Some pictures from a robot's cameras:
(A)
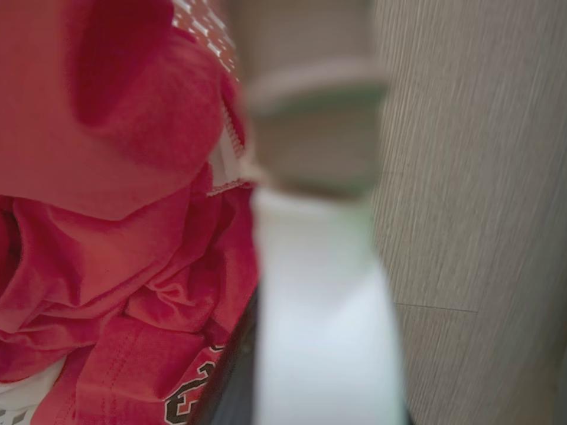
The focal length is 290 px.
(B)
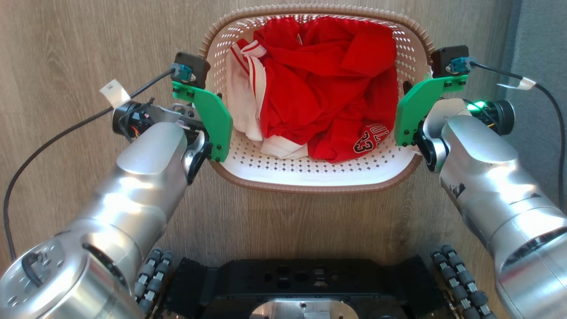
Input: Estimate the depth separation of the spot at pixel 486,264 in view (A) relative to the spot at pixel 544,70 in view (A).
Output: 3.1 centimetres more distance.
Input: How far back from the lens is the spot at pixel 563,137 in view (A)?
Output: 15.8 centimetres.
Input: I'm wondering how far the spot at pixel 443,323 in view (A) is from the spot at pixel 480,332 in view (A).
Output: About 2.6 centimetres, straight-line.
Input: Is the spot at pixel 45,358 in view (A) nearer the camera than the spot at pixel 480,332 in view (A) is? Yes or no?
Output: Yes
